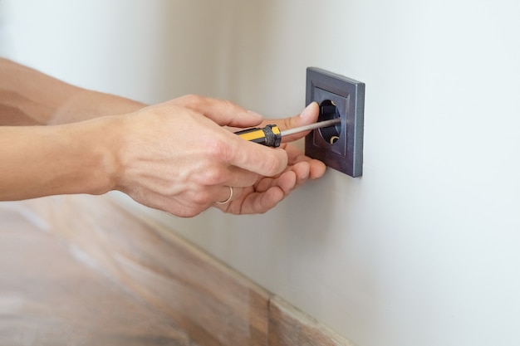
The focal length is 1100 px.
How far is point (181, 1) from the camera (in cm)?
119.1
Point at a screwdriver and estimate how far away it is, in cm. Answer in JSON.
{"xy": [277, 134], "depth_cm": 97.0}
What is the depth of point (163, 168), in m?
0.945
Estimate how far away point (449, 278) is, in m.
0.925
